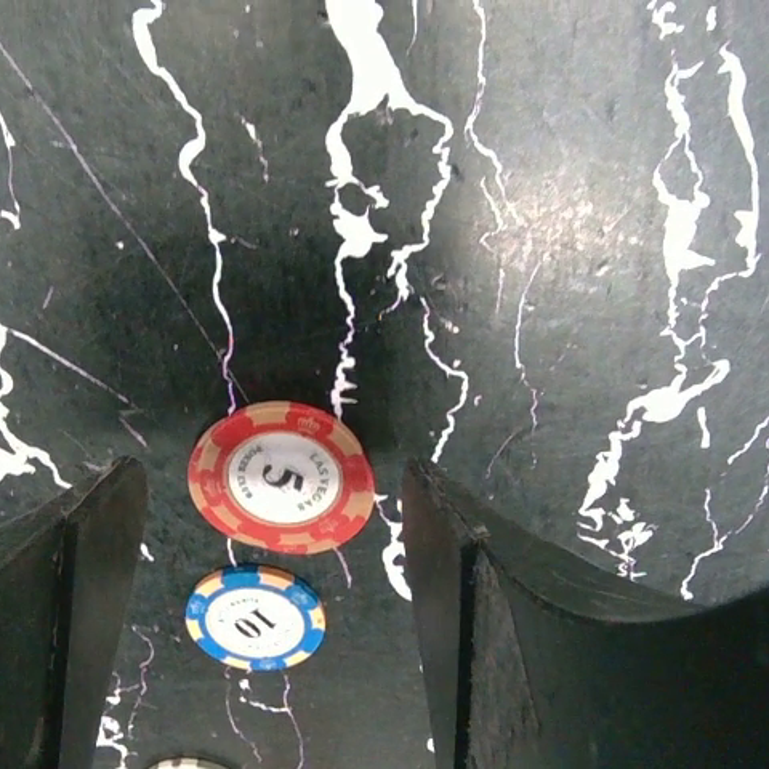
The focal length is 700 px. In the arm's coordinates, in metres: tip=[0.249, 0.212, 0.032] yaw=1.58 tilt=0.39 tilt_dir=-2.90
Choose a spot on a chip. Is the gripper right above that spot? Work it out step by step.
Chip: at (277, 471)
Spot straight below the gripper: (275, 441)
Offset right in the picture ~ 0.001 m
Offset up in the picture ~ -0.008 m
Picture right, in the arm's axes = (cos(yaw), sin(yaw)) = (cos(1.58), sin(1.58)) = (-0.009, 1.000)
Picture up, in the arm's axes = (-sin(yaw), cos(yaw)) = (-1.000, -0.009)
Move = offset right * picture right + offset up * picture up = 0.001 * (-0.009, 1.000) + (-0.008) * (-1.000, -0.009) = (0.008, 0.001) m
Goal = tip + move = (0.249, 0.212) + (0.008, 0.001) = (0.257, 0.213) m
Distance to move = sqrt(0.008**2 + 0.001**2) = 0.008 m
Lined up (within 0.02 m)? 0.008 < 0.02, so yes
